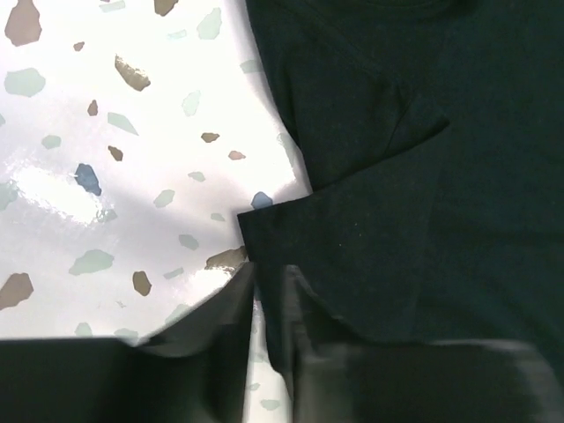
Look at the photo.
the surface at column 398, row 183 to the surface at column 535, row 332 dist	20 cm
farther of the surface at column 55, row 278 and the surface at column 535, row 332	the surface at column 535, row 332
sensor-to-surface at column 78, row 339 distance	3 cm
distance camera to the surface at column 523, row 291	27 cm
